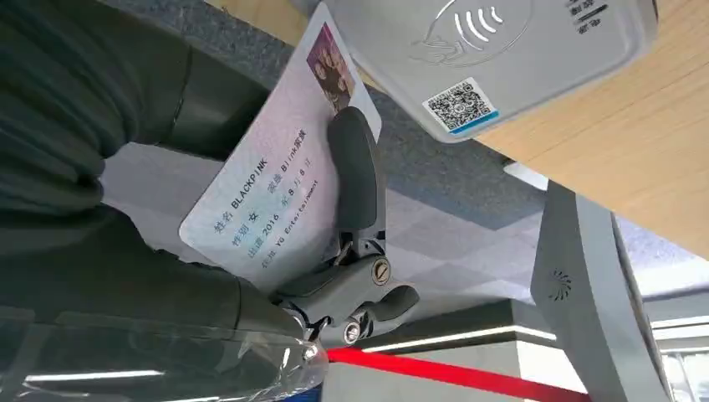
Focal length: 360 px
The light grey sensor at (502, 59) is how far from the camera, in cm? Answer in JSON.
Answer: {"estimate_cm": 12}
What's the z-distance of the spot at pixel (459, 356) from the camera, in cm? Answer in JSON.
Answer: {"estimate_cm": 326}
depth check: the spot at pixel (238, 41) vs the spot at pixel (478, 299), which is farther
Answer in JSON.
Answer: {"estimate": "spot at pixel (478, 299)"}
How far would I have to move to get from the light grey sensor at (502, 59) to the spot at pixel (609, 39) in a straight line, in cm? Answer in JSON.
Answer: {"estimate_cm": 3}
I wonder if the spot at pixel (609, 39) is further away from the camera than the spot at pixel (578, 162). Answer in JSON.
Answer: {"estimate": false}
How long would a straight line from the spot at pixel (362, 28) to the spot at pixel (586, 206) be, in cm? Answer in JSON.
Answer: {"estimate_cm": 133}
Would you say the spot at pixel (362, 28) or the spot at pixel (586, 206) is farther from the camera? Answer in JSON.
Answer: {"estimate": "spot at pixel (586, 206)"}
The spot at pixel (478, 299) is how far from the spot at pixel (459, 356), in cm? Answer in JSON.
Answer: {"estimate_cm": 61}
